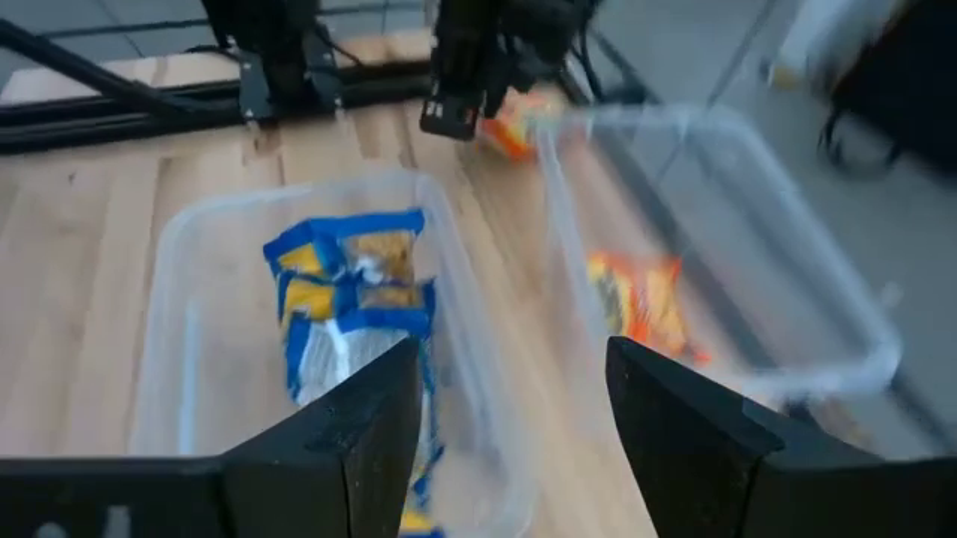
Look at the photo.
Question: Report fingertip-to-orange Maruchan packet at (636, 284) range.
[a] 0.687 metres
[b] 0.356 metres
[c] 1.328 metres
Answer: b

